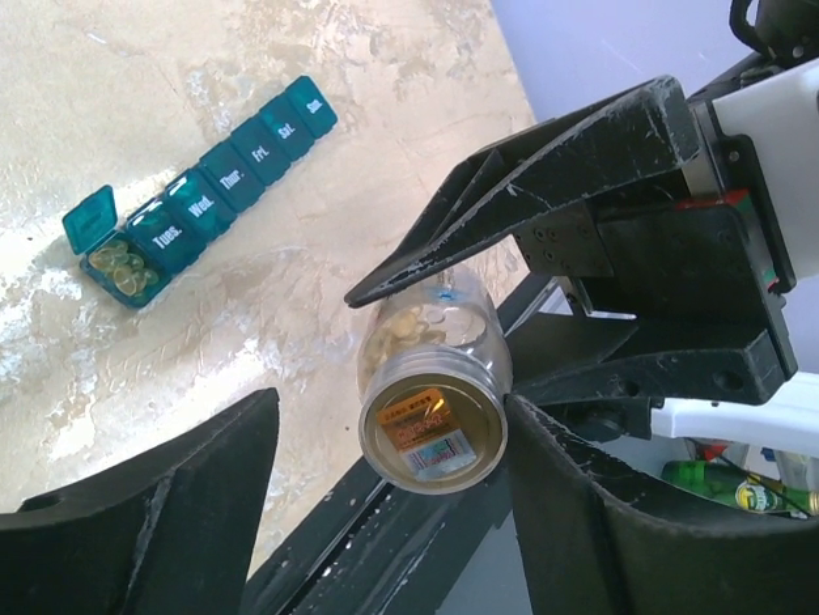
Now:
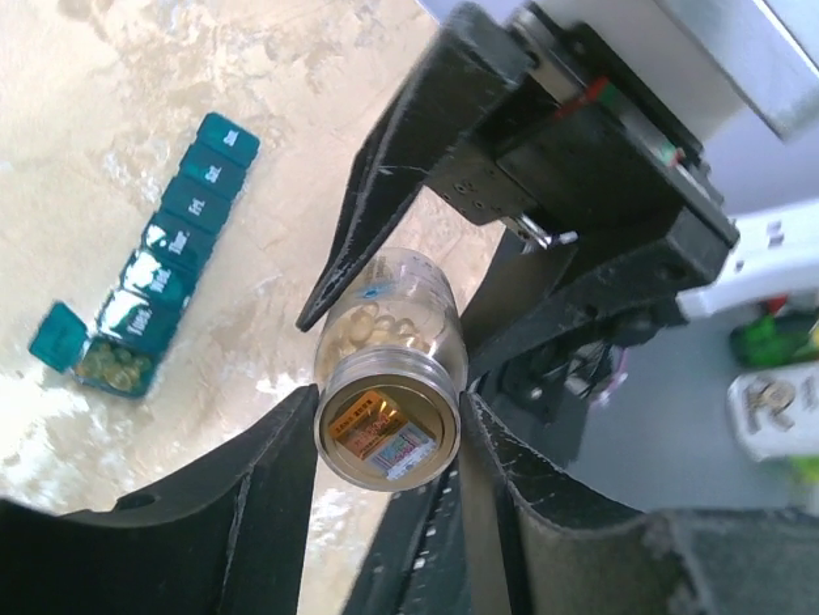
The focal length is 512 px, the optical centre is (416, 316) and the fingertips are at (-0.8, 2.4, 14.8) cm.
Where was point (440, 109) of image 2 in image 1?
[596, 157]
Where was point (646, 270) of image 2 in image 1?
[706, 371]
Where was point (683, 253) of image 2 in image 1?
[752, 368]
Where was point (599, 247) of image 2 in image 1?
[664, 336]
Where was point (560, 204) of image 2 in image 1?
[639, 284]
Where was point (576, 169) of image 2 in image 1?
[677, 258]
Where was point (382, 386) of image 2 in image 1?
[444, 387]
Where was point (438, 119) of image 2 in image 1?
[590, 165]
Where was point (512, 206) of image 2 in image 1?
[583, 268]
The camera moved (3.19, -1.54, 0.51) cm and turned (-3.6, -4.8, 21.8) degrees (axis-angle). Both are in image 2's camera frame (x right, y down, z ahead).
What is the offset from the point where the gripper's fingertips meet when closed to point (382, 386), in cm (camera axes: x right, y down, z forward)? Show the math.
Match in image 1: (444, 387)
Lens distortion: small
Corrected for the turn = (444, 387) rotated by (3.6, 4.8, -21.8) degrees = (505, 332)
Parallax in x = 505 − 382 = 123 px
Pixels from centre = 505 − 416 = 89 px
Depth = (focal length × move right − pixels from centre × move ahead) / parallax = (512 × 3.19 − 89 × 0.51) / 123 = (1633.28 − 45.39) / 123 = 1587.89 / 123 = 12.9 cm
Right of the camera = (x − centre x) × depth / focal length = (382 − 416) × 12.9 / 512 = -0.9 cm
Down from the camera = (y − centre y) × depth / focal length = (386 − 316) × 12.9 / 512 = 1.8 cm
Offset = (right, down, depth) − fingertips = (-0.9, 1.8, 12.9) − (-0.8, 2.4, 14.8) = (-0.1, -0.6, -1.9) cm
Is that point where the fingertips would close? no
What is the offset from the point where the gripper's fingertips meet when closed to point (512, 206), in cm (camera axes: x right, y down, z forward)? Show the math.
Match in image 1: (583, 268)
Lens distortion: small
Corrected for the turn = (583, 268) rotated by (3.6, 4.8, -21.8) degrees = (596, 165)
Parallax in x = 596 − 512 = 84 px
Pixels from centre = 596 − 416 = 180 px
Depth = (focal length × move right − pixels from centre × move ahead) / parallax = (512 × 3.19 − 180 × 0.51) / 84 = (1633.28 − 91.8) / 84 = 1541.48 / 84 = 18.4 cm
Right of the camera = (x − centre x) × depth / focal length = (512 − 416) × 18.4 / 512 = 3.4 cm
Down from the camera = (y − centre y) × depth / focal length = (206 − 316) × 18.4 / 512 = -4.0 cm
Offset = (right, down, depth) − fingertips = (3.4, -4.0, 18.4) − (-0.8, 2.4, 14.8) = (4.2, -6.4, 3.6) cm
Is that point where the fingertips would close? no
